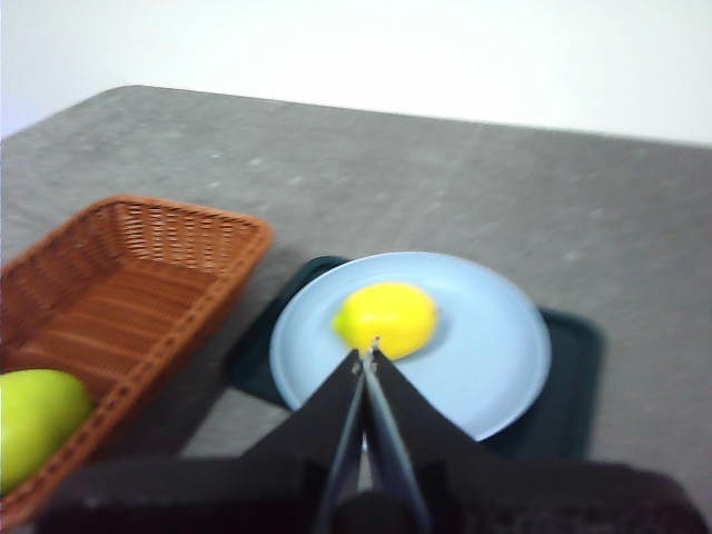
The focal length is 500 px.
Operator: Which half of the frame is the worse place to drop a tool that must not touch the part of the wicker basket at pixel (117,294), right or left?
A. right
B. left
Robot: B.
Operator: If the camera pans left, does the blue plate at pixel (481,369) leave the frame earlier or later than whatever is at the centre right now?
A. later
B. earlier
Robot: B.
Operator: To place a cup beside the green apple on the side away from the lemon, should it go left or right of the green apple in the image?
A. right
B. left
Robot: B.
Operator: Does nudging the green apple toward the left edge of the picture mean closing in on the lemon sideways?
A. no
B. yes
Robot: A.
